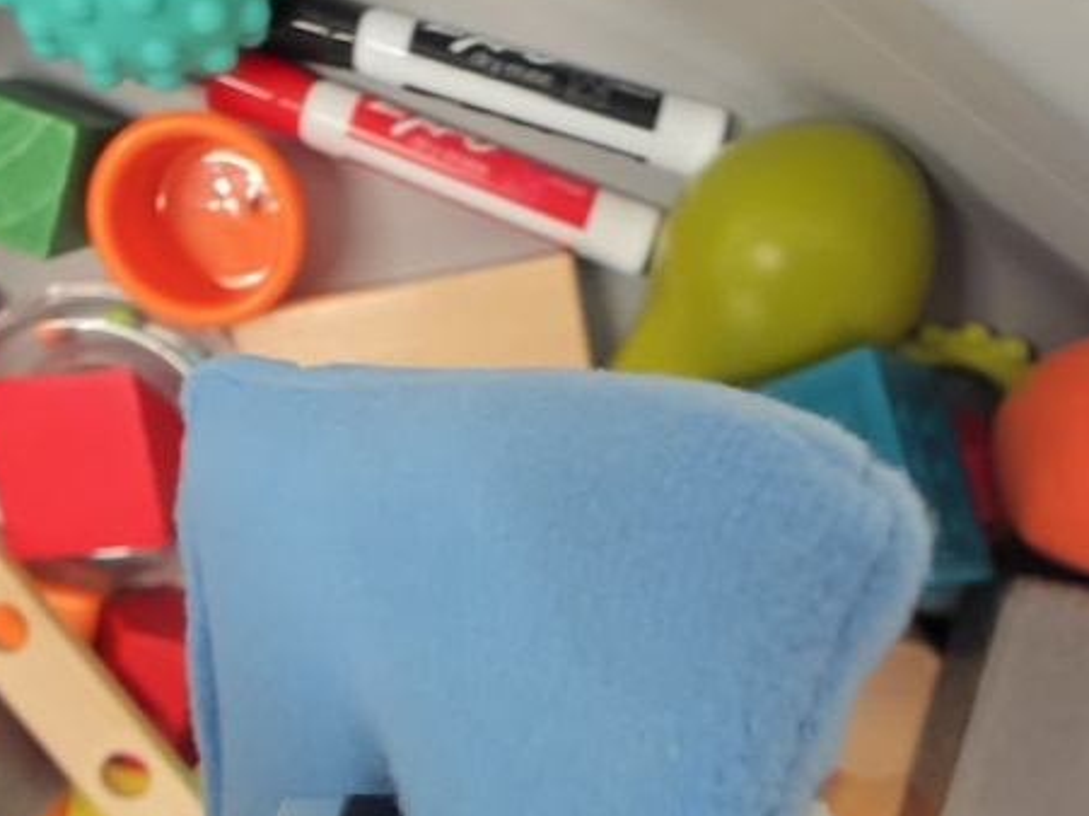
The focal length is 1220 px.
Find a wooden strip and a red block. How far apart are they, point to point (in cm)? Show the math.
Wooden strip: pixel (47, 677), depth ≈ 32.2 cm
Red block: pixel (80, 445), depth ≈ 31.0 cm
Offset in the image plane ≈ 6.2 cm
Depth offset = 32.2 − 31.0 = 1.2 cm
Distance = √(offset in the image plane² + depth offset²) = √(6.2² + 1.2²) = 6.3 cm
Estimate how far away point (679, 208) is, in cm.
28.9
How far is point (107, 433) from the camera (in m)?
0.309
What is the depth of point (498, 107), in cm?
31.1
